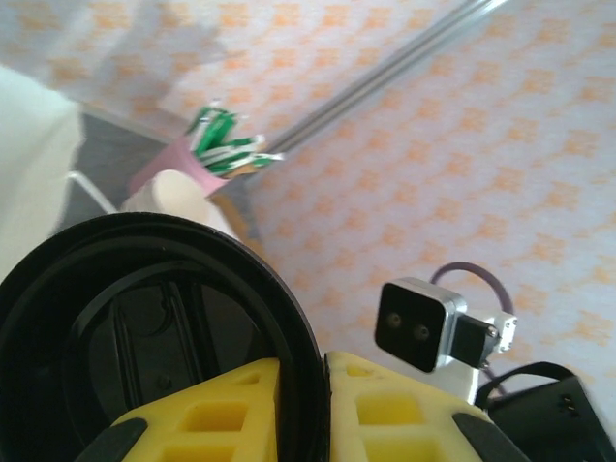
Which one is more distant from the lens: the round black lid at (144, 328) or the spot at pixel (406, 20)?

spot at pixel (406, 20)

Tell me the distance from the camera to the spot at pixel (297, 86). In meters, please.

0.830

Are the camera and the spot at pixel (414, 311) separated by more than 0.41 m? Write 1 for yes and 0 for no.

0

